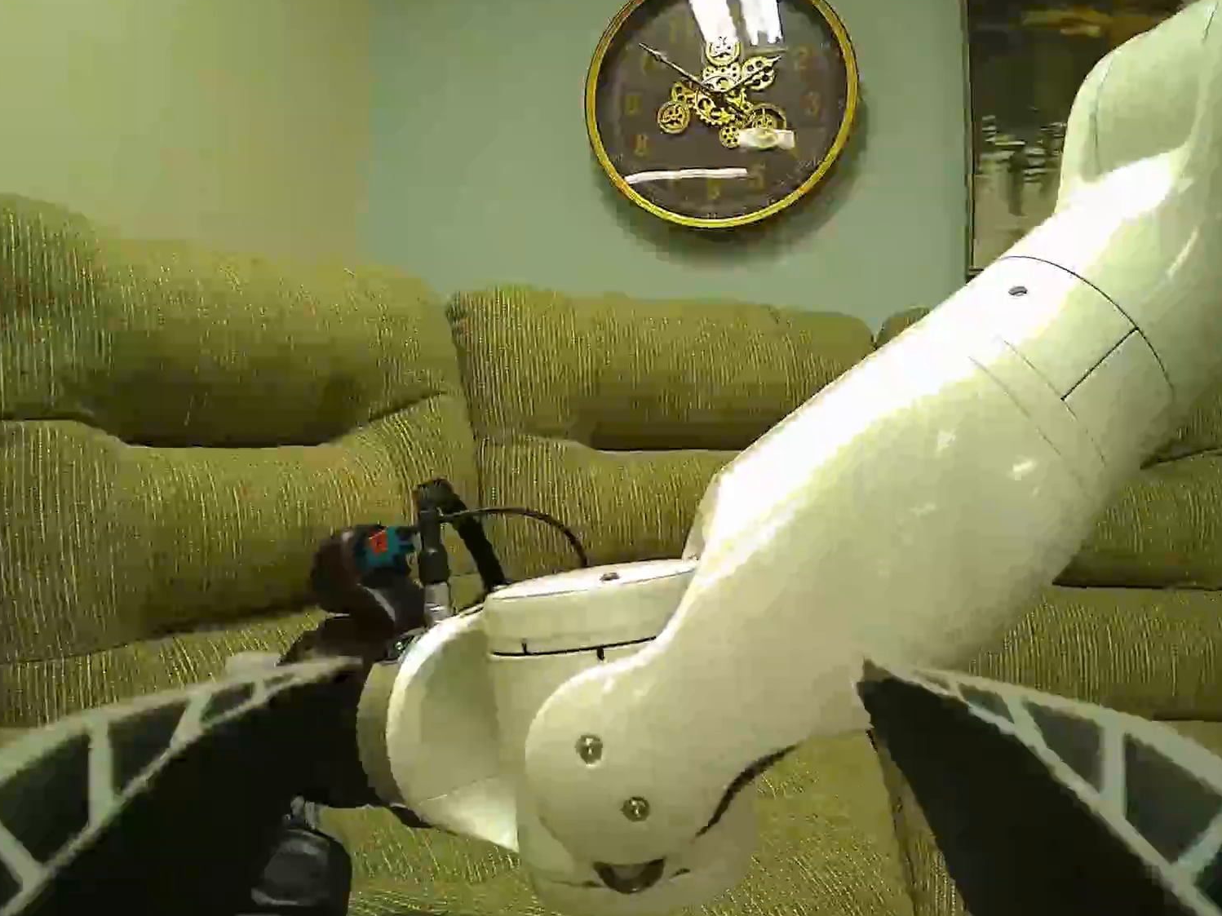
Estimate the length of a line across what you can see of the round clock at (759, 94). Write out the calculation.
Real size ≈ 59.1 cm
Edges: (586, 94), (856, 94)
Apparent size = 856 - 586 = 270 px
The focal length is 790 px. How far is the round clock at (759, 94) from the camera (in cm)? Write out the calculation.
Depth = focal length × real size / apparent size = 790 × 59.1 / 270 = 172.9 cm
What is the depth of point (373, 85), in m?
1.960
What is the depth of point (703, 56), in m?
1.698
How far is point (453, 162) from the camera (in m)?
1.913
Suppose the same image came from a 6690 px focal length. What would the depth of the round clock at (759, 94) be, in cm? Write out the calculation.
Depth = focal length × real size / apparent size = 6690 × 59.1 / 270 = 1464.4 cm
